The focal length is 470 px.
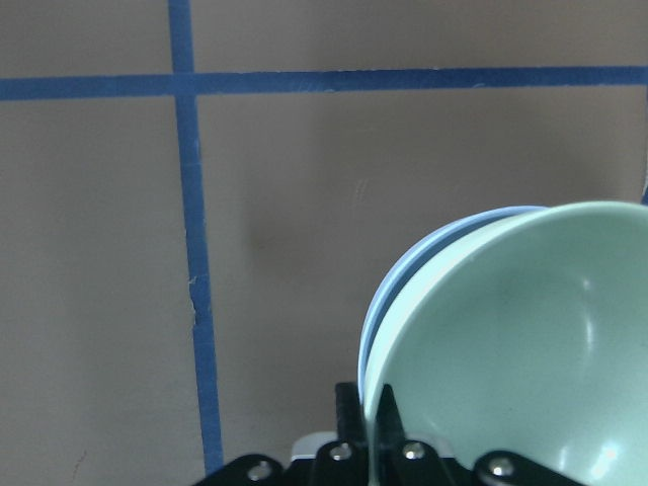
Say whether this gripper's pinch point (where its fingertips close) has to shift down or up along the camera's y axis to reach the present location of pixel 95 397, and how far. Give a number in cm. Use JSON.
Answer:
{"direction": "down", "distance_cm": 2.1}

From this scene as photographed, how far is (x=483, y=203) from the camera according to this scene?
244 mm

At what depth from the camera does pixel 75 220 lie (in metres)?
0.23

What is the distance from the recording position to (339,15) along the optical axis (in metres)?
0.22

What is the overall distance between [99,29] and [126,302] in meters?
0.13

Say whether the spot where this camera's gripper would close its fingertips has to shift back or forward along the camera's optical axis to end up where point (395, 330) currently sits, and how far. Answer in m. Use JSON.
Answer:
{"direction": "back", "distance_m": 0.021}

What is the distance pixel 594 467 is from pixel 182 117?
0.23m

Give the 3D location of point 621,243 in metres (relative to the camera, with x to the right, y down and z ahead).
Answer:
(0.100, 0.000, 0.159)

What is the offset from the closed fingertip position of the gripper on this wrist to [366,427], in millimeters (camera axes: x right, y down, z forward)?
(-1, -6, -27)

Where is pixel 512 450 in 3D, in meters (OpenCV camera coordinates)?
(0.074, 0.082, 0.187)

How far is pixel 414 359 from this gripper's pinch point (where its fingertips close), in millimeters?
30

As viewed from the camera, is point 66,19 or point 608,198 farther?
point 608,198

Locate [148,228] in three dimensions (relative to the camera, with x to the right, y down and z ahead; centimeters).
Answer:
(-8.7, -0.8, 22.9)

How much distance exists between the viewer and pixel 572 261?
17.0cm

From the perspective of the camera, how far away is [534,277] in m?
0.17

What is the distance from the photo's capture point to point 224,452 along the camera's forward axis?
25.2 centimetres

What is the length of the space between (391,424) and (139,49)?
0.20 m

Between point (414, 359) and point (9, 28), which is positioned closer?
point (414, 359)

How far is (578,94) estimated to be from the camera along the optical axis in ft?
0.79

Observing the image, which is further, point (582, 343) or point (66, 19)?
point (66, 19)

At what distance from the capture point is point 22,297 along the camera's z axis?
228 millimetres

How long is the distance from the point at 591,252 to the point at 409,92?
11.5 cm

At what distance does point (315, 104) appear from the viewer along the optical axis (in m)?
0.23

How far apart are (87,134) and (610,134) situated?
262mm

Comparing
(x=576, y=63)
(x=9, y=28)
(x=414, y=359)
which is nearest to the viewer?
(x=414, y=359)

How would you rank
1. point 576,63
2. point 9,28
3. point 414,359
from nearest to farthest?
point 414,359
point 9,28
point 576,63

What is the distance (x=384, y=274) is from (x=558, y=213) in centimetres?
10.9
